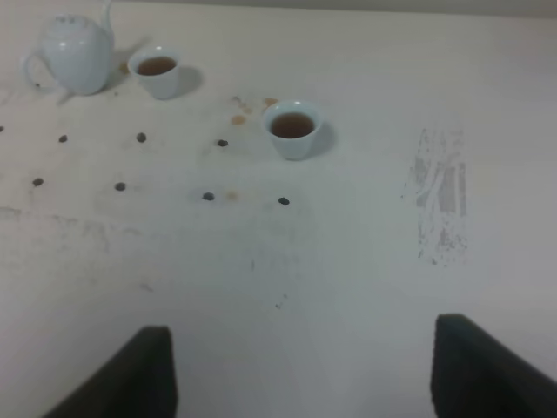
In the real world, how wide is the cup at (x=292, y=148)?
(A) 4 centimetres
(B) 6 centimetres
B
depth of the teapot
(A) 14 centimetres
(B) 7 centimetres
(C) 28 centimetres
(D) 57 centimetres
D
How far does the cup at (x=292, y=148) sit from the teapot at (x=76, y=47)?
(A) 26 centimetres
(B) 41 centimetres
A
